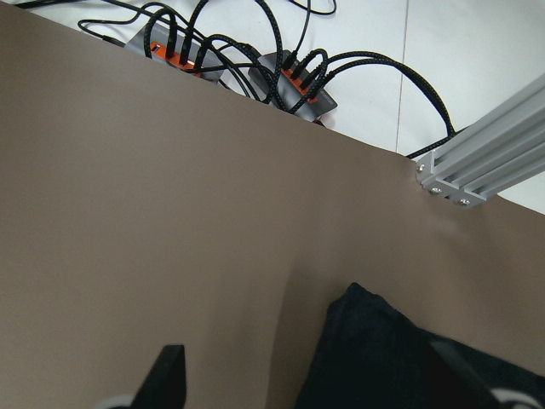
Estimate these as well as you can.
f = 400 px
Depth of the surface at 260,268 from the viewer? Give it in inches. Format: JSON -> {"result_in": 12}
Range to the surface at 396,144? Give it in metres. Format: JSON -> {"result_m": 0.52}
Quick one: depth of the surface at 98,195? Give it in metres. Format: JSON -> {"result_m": 0.29}
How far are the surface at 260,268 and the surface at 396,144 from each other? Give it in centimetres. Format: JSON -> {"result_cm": 30}
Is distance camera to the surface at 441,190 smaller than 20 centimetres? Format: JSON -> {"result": false}
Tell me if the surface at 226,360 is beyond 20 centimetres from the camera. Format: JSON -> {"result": true}
